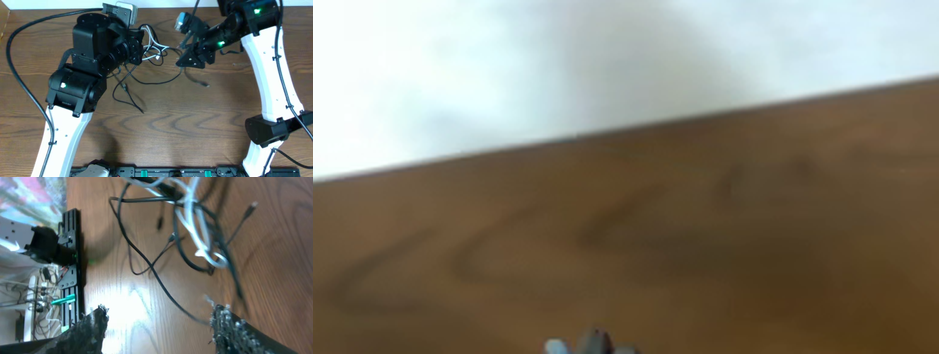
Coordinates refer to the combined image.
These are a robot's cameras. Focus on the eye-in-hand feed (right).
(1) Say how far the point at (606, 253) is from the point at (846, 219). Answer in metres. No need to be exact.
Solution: Approx. 0.23m.
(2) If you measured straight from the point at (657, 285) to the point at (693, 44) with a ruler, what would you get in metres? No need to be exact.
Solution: Approx. 0.20m.
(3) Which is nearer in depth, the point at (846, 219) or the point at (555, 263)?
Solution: The point at (555, 263).
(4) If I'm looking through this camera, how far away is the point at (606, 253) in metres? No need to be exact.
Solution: Approx. 0.62m.
